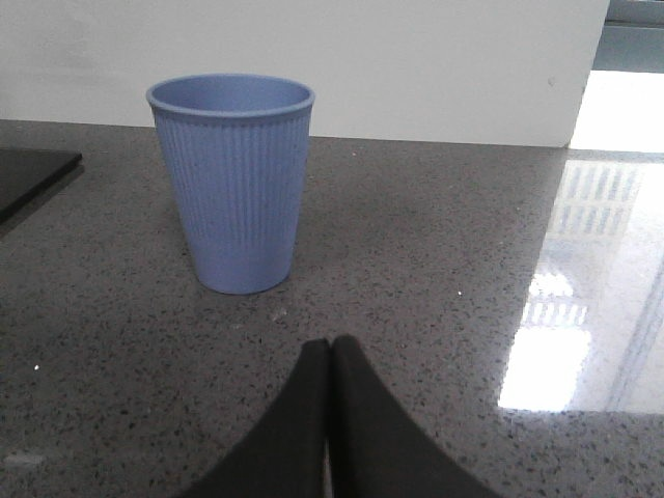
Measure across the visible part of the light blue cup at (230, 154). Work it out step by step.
True span ≈ 12.7 cm
Edge pixels: (230, 74), (230, 294)
Apparent span = 294 − 74 = 220 px
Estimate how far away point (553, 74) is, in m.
0.503
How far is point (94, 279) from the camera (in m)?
0.297
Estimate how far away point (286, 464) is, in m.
0.063
